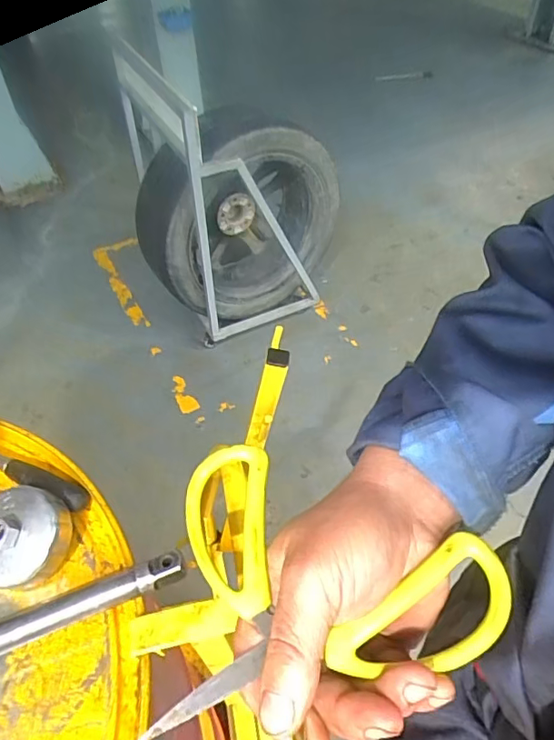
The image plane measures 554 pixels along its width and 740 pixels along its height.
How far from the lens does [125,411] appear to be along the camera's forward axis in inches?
66.18

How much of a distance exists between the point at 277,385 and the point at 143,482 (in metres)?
1.127

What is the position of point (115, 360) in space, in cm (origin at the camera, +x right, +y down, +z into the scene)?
(-53.9, -3.2, 178.6)

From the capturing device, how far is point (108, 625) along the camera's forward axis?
40.5 cm

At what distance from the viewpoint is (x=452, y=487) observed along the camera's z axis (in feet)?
0.855

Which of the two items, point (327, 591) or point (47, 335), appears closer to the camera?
point (327, 591)

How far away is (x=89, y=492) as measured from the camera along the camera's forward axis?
466 mm

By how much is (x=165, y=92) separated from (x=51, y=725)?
136.0cm

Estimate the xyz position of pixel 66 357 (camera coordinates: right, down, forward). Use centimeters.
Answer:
(-68.3, -4.0, 173.6)

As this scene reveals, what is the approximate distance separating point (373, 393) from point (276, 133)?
0.864 meters

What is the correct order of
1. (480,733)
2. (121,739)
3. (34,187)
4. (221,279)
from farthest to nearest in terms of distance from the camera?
(34,187) → (221,279) → (121,739) → (480,733)

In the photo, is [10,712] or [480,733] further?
[10,712]

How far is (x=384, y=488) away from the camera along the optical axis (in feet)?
0.841

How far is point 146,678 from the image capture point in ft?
1.203

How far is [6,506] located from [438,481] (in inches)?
13.44

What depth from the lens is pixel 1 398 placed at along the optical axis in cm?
169.3

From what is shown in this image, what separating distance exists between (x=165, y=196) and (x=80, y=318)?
60.0 cm

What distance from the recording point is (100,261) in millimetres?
2170

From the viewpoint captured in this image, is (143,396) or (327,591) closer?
(327,591)

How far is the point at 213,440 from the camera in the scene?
165.3 cm

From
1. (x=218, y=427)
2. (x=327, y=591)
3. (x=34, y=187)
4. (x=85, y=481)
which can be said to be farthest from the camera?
(x=34, y=187)

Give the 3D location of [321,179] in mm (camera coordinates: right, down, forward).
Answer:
(135, -582, 1635)

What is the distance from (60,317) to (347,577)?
1796 mm
